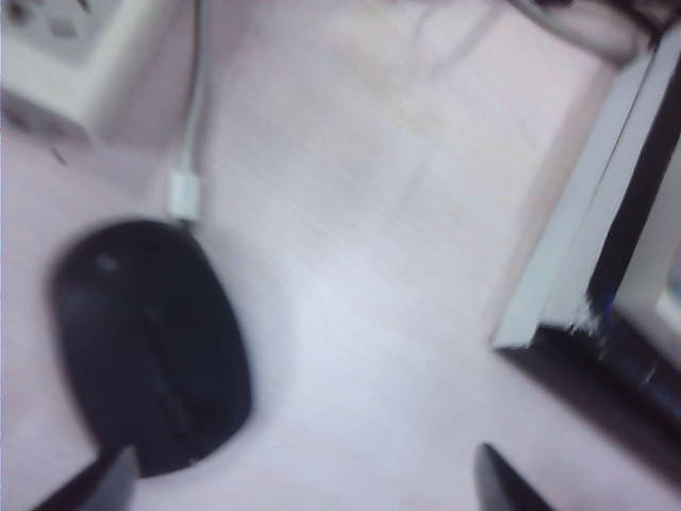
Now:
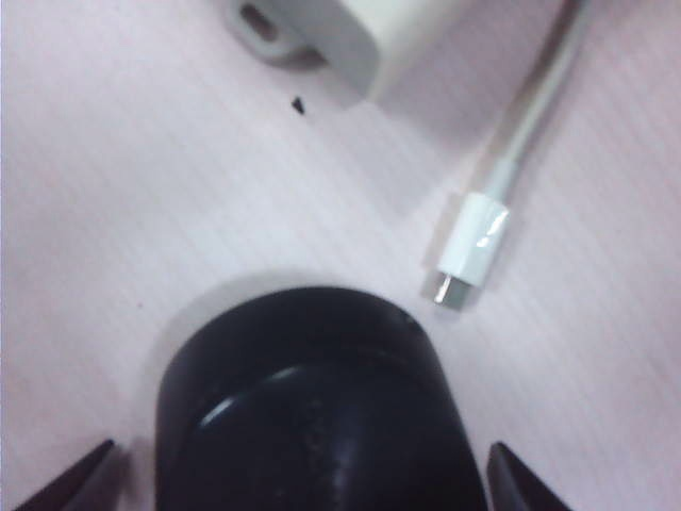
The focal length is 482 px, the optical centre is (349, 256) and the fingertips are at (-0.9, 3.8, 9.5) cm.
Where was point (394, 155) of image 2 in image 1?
[124, 166]
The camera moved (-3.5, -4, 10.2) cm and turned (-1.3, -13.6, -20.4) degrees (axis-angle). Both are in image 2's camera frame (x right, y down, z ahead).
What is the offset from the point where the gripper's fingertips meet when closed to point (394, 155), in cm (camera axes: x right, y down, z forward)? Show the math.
In image 1: (124, 166)
Lens distortion: small
Without the rotation = (124, 166) rotated by (1.3, 13.6, 20.4) degrees = (292, 112)
Parallax in x = 292 - 394 = -102 px
Pixels from centre = 292 - 349 = -57 px
Depth = (focal length · move right - pixels from centre · move ahead) / parallax = (482 · (-3.5) - (-57) · 10.2) / (-102) = (-1687 - (-581.4)) / (-102) = -1105.6 / (-102) = 10.8 cm
Right of the camera = (x - centre x) · depth / focal length = (394 - 349) · 10.8 / 482 = 1.0 cm
Down from the camera = (y - centre y) · depth / focal length = (155 - 256) · 10.8 / 482 = -2.3 cm
From the fingertips = (right, down, depth) - fingertips = (1.0, -2.3, 10.8) - (-0.9, 3.8, 9.5) = (1.9, -6.1, 1.3) cm
Between the fingers? no
